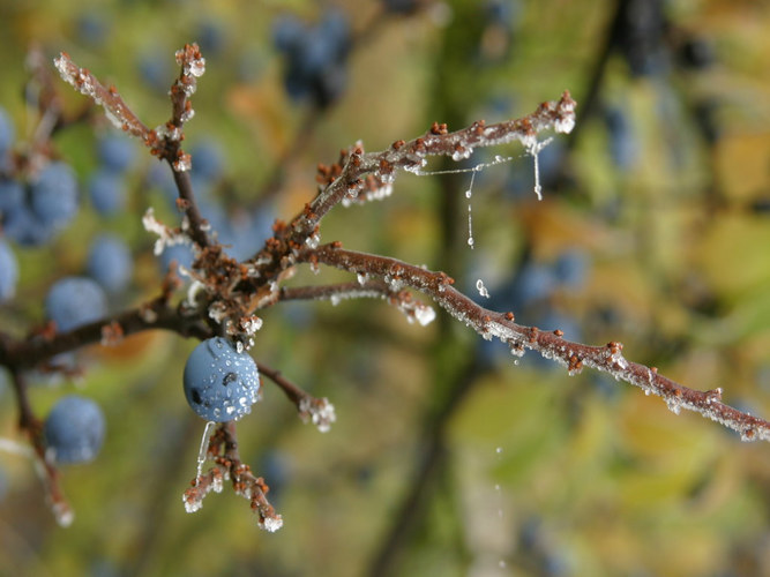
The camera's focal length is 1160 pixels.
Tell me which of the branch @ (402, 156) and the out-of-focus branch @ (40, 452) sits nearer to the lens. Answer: branch
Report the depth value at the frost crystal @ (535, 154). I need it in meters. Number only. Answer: 0.176
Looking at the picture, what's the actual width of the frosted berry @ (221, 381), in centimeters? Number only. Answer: 1.2
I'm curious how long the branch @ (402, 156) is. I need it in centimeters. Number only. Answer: 5.3
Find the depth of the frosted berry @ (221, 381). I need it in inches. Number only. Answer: 7.1
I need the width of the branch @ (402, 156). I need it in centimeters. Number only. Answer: 0.3
